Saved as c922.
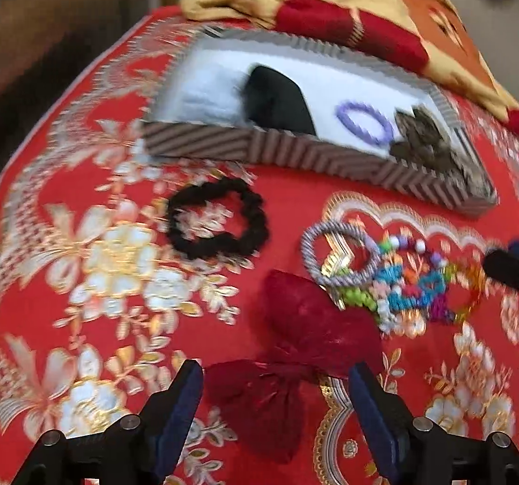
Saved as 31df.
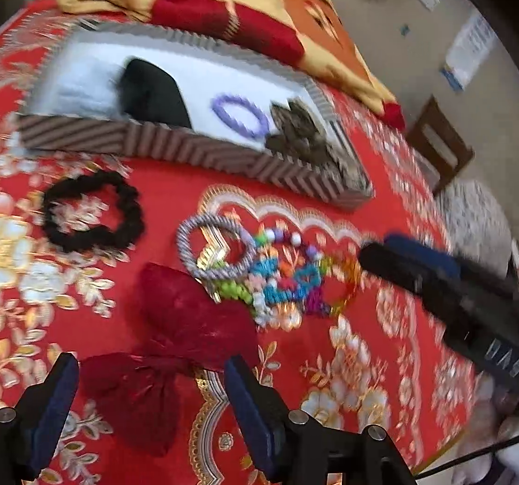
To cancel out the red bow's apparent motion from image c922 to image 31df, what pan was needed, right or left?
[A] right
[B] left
[B]
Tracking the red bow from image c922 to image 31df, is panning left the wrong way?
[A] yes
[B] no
[B]
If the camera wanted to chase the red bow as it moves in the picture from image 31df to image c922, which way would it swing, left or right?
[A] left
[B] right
[B]
